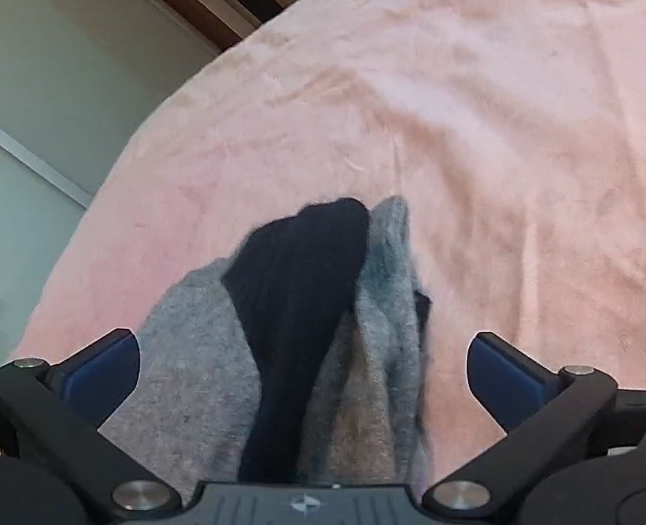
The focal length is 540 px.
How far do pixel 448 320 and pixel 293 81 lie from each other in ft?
1.083

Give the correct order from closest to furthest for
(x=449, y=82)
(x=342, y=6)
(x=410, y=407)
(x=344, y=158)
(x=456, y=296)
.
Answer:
(x=410, y=407)
(x=456, y=296)
(x=449, y=82)
(x=344, y=158)
(x=342, y=6)

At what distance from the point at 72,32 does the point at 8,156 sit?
43.4 centimetres

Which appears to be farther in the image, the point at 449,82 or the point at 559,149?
the point at 449,82

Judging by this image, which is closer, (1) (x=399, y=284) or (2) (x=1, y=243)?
(1) (x=399, y=284)

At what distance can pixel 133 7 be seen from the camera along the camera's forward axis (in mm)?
1383

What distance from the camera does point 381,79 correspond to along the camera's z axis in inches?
13.62

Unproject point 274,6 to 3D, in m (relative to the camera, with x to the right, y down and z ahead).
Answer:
(-0.116, -0.625, 1.225)

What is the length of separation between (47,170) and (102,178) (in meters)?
0.147

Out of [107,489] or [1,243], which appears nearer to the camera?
[107,489]

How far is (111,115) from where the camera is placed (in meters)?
1.242

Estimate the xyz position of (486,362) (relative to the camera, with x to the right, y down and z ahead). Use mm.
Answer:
(37, 23, 119)

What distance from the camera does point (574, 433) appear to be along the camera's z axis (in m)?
0.070

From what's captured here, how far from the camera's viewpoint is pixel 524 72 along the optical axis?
23.8 centimetres

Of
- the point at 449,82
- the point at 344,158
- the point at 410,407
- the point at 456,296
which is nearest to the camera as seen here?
the point at 410,407

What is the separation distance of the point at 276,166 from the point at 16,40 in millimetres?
1075

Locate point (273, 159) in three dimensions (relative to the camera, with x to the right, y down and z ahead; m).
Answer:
(-0.037, -0.077, 0.405)

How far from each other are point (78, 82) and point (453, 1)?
1134 millimetres

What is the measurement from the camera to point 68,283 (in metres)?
0.650

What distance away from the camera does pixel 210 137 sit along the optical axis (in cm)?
55.1

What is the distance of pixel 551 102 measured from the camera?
0.213m

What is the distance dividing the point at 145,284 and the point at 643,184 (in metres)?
0.395

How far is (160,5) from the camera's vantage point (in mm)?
1461
